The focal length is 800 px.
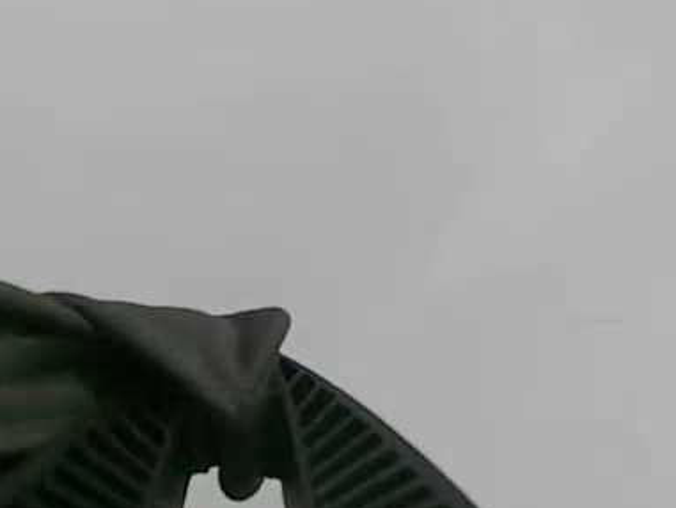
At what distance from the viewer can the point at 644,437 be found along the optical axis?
14.95 inches

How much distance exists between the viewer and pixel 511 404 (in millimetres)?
367

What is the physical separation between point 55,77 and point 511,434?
0.251 m

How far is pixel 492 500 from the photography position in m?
0.366

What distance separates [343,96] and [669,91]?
0.507ft

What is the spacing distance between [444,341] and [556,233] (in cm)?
7.1

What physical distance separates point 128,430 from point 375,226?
256mm

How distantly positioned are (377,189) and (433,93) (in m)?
0.051

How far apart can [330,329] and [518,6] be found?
17.0 cm

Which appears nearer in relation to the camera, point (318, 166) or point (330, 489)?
point (330, 489)

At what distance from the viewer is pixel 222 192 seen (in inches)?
13.41

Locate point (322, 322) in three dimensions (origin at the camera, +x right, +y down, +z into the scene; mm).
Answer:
(-7, 29, 350)

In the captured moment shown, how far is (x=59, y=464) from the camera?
0.094 metres

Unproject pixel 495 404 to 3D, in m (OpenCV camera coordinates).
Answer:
(0.069, 0.066, 0.366)

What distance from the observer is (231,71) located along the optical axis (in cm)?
34.3

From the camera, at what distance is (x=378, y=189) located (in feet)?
1.166

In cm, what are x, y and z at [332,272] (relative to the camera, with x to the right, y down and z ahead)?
(-0.2, 0.8, 35.1)

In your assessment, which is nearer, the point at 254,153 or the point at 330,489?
the point at 330,489

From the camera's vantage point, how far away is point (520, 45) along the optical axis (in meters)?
0.370

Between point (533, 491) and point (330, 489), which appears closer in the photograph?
point (330, 489)

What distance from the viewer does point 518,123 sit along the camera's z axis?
37.0 cm
